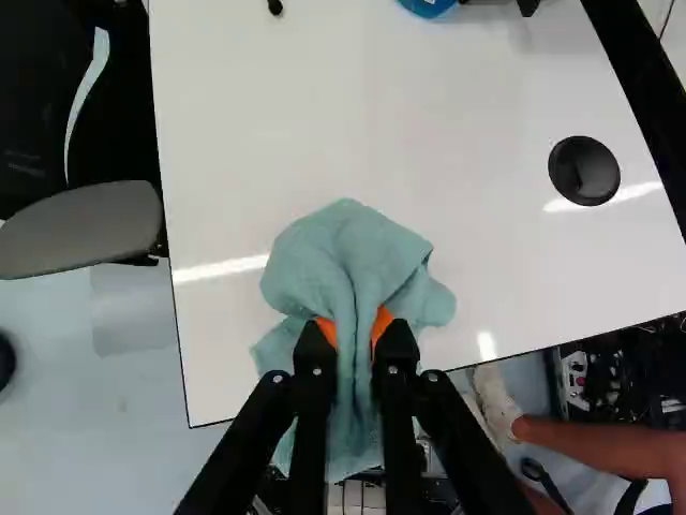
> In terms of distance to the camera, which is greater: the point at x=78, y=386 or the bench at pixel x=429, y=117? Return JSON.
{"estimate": "point at x=78, y=386"}
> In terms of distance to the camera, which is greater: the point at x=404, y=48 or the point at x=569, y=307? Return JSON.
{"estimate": "point at x=404, y=48"}
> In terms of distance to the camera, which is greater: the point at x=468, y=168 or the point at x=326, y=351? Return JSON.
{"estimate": "point at x=468, y=168"}
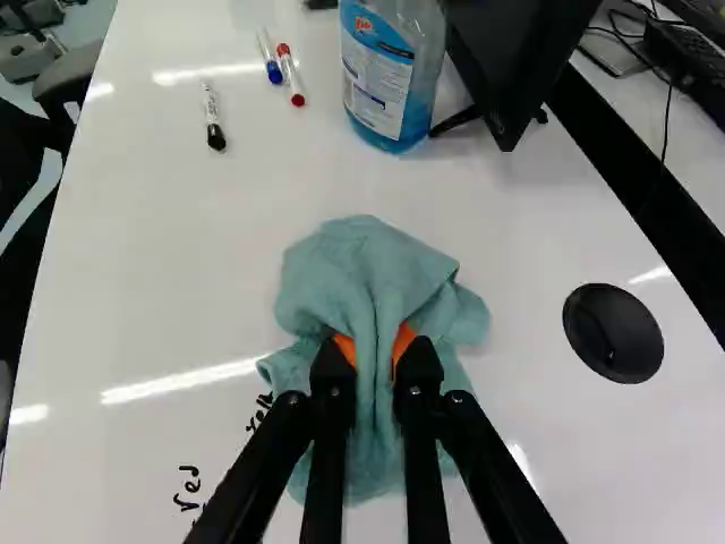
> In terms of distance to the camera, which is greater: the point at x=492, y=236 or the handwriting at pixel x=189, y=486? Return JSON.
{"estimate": "point at x=492, y=236"}
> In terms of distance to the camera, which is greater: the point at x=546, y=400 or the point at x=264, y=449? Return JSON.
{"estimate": "point at x=546, y=400"}
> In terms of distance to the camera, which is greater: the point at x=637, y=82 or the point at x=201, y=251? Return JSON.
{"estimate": "point at x=637, y=82"}
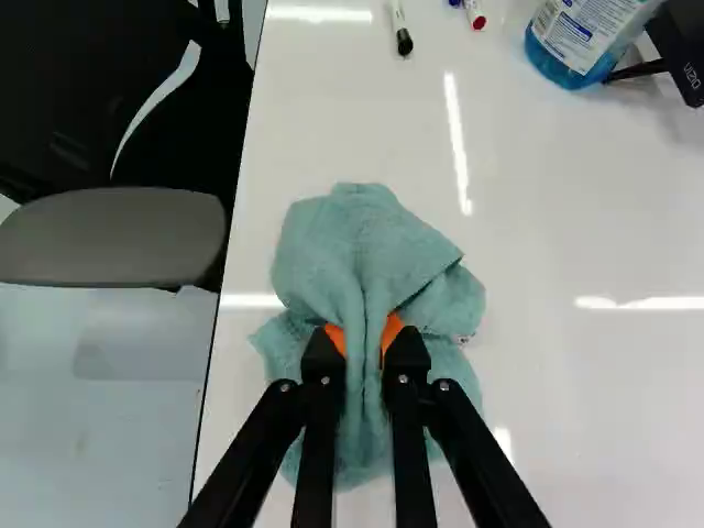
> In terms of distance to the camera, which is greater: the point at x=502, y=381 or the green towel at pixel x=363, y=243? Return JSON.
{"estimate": "point at x=502, y=381"}
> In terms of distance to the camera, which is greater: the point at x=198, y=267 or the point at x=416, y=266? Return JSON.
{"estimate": "point at x=198, y=267"}
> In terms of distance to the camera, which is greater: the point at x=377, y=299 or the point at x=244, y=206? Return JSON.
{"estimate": "point at x=244, y=206"}
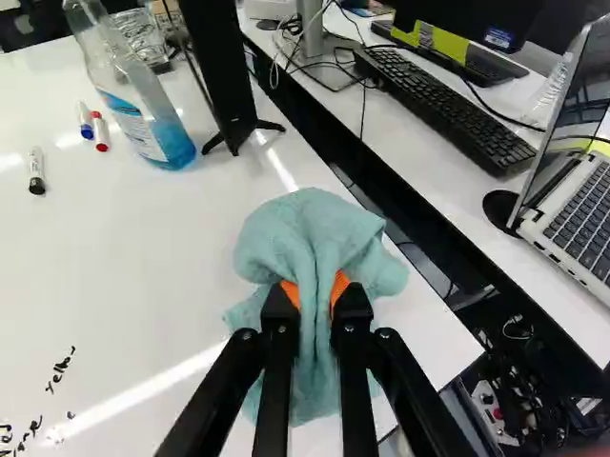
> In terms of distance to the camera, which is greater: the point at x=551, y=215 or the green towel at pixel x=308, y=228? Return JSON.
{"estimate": "point at x=551, y=215"}
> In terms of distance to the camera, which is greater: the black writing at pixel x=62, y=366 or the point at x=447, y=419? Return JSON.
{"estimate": "black writing at pixel x=62, y=366"}
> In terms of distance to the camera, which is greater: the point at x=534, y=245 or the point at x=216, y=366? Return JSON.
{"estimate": "point at x=534, y=245"}
